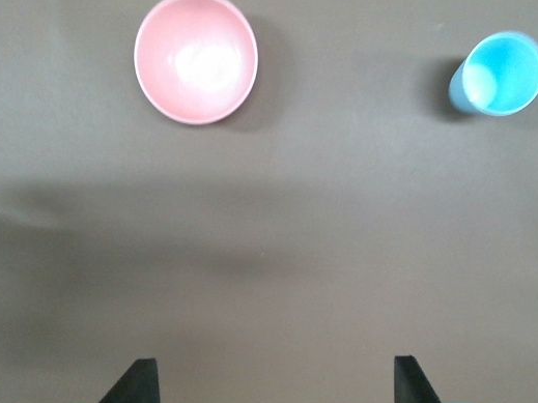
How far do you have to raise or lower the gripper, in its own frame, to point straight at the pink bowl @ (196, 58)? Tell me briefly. It's 20.7 centimeters up.
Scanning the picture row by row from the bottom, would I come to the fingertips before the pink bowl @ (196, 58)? Yes.
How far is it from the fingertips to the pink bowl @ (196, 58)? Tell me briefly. About 40.4 centimeters from the pink bowl @ (196, 58).
